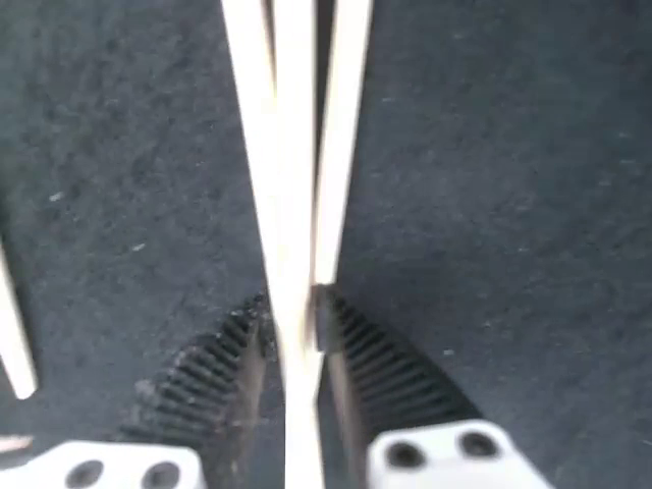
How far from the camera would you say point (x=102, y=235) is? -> 12.6 cm
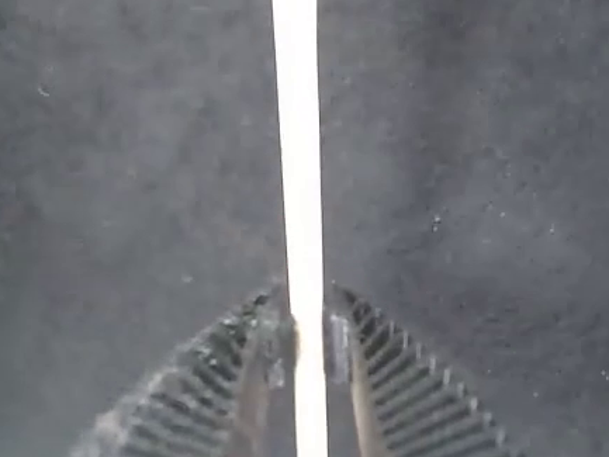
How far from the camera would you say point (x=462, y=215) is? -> 16.3 cm
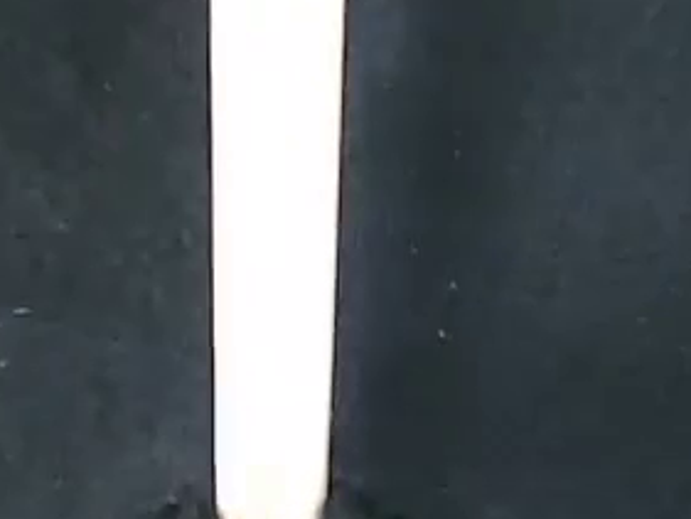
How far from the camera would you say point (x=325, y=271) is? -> 14.4 cm
